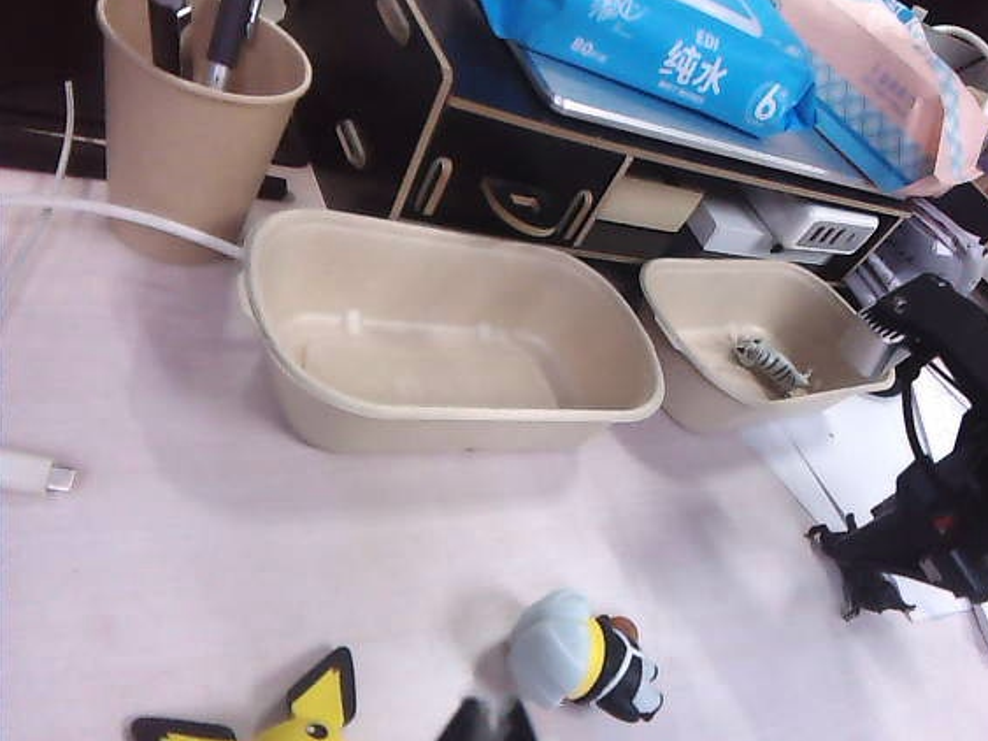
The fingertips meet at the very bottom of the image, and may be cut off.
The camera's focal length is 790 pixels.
**Question:** gripper pushed 10 inches where it points... still short of the tiny whitish-grey doll at x=767, y=359?
**Answer:** Yep

**Question:** How far across, left or right, is the tiny whitish-grey doll at x=767, y=359 from the jaws? (Unit: inches)
**Answer:** 5.0 inches to the right

